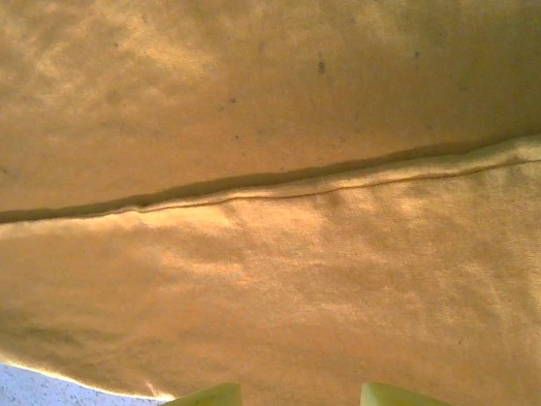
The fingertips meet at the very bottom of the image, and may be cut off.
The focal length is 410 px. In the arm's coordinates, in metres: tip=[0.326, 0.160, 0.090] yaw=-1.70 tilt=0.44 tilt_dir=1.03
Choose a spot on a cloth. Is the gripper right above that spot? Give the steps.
Cloth: pixel (454, 278)
Spot straight below the gripper: (378, 286)
Gap right in the picture ≈ 0.028 m
Gap up in the picture ≈ 0.008 m
Picture right, in the arm's axes = (cos(yaw), sin(yaw)) = (cos(-1.70), sin(-1.70)) = (-0.129, -0.992)
Picture up, in the arm's axes = (-sin(yaw), cos(yaw)) = (0.992, -0.129)
Move = gap right × picture right + gap up × picture up = 0.028 × (-0.129, -0.992) + 0.008 × (0.992, -0.129) = (0.004, -0.029) m
New position = tip + move = (0.326, 0.160) + (0.004, -0.029) = (0.330, 0.131) m
Distance to move = √(0.004² + (-0.029)²) = 0.029 m
Lined up (within 0.02 m)? 0.029 ≥ 0.02, so no
